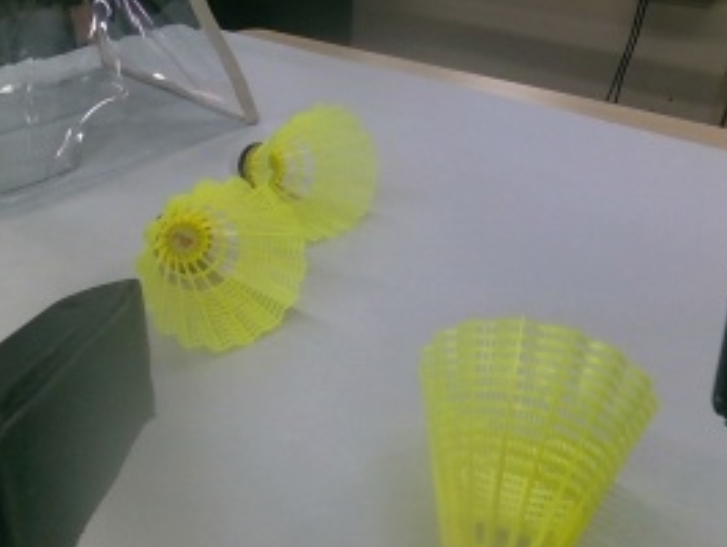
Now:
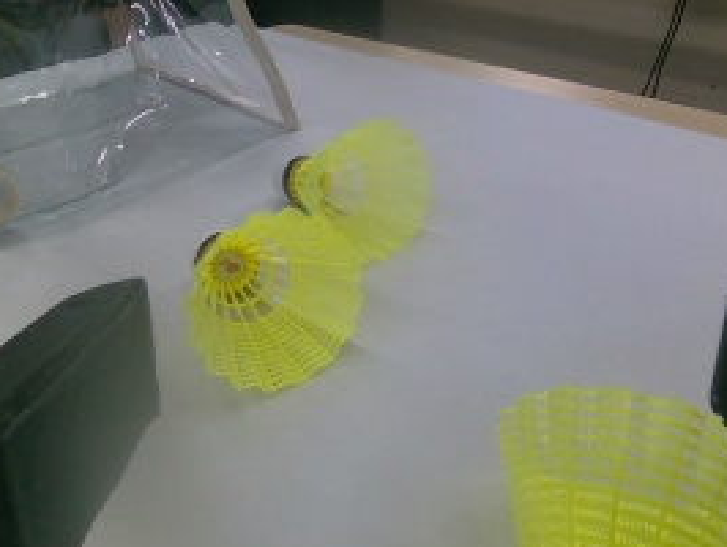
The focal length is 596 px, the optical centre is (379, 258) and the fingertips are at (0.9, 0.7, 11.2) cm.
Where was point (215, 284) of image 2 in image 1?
[169, 256]
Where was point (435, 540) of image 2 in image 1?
[366, 475]
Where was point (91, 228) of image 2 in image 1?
[52, 210]
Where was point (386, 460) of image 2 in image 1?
[324, 410]
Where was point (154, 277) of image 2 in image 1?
[114, 254]
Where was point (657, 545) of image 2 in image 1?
[541, 454]
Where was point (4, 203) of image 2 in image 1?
out of view
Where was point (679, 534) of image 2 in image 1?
[562, 445]
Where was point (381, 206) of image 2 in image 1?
[331, 190]
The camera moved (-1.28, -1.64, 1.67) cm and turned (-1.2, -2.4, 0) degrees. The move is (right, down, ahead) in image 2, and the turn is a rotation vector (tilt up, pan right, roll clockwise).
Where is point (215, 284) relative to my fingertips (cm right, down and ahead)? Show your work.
Match in image 1: (169, 256)
Lens distortion: small
With the camera's turn undone = (169, 256) rotated by (1.2, 2.4, 0) degrees = (197, 244)
Disparity in y = 244 - 284 = -40 px
Pixels from centre = 244 - 258 = -14 px
Depth = (focal length × move down - pixels from centre × move ahead) / disparity = (596 × (-1.64) - (-14) × 1.67) / (-40) = (-977.44 - (-23.38)) / (-40) = -954.06 / (-40) = 23.9 cm
Right of the camera = (x - centre x) × depth / focal length = (215 - 379) × 23.9 / 596 = -6.6 cm
Down from the camera = (y - centre y) × depth / focal length = (284 - 258) × 23.9 / 596 = 1.0 cm
From the fingertips = (right, down, depth) - fingertips = (-6.6, 1.0, 23.9) - (0.9, 0.7, 11.2) = (-7.5, 0.3, 12.7) cm
If I closed now, would that point be between the fingertips? no
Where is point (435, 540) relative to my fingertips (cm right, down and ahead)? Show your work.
Match in image 1: (366, 475)
Lens distortion: small
With the camera's turn undone = (366, 475) rotated by (1.2, 2.4, 0) degrees = (391, 461)
Disparity in y = 461 - 540 = -79 px
Pixels from centre = 461 - 258 = 203 px
Depth = (focal length × move down - pixels from centre × move ahead) / disparity = (596 × (-1.64) - 203 × 1.67) / (-79) = (-977.44 - 339.01) / (-79) = -1316.45 / (-79) = 16.7 cm
Right of the camera = (x - centre x) × depth / focal length = (435 - 379) × 16.7 / 596 = 1.6 cm
Down from the camera = (y - centre y) × depth / focal length = (540 - 258) × 16.7 / 596 = 7.9 cm
From the fingertips = (right, down, depth) - fingertips = (1.6, 7.9, 16.7) - (0.9, 0.7, 11.2) = (0.7, 7.2, 5.5) cm
If I closed now, would that point be between the fingertips? no
